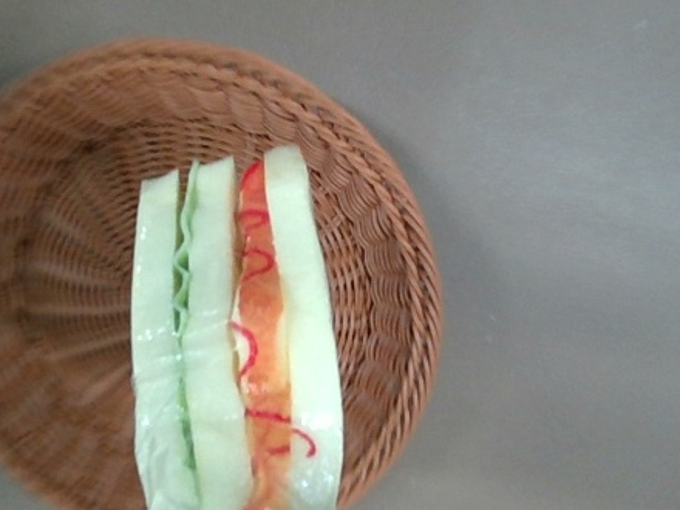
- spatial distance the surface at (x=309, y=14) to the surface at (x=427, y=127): 3.6 in.
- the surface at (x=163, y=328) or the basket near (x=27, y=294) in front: The surface at (x=163, y=328).
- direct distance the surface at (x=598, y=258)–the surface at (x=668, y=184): 2.2 in.
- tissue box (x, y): Not found.
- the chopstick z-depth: No chopstick in view.
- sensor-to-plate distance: Plate not found.
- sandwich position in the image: (x=238, y=371)
